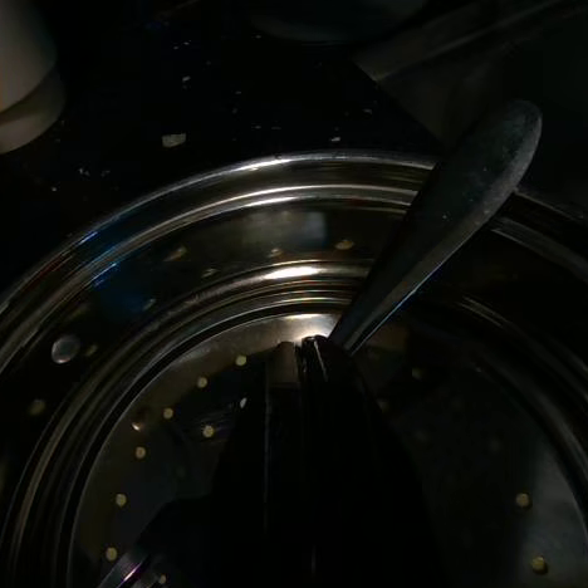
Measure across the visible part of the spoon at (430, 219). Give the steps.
Real span ≈ 1.4 cm
Opposite edges: (413, 203), (459, 247)
Span in the image = √((459 − 413)² + (247 − 203)²) = 64 px
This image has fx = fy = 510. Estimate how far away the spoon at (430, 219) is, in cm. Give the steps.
Distance from the camera = focal length × real span / span in the image = 510 × 1.4 / 64 = 11.2 cm
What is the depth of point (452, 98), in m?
0.303
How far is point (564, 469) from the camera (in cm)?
13.5
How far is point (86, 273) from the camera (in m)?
0.145
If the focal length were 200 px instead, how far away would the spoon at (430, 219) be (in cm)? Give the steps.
Distance from the camera = focal length × real span / span in the image = 200 × 1.4 / 64 = 4.4 cm
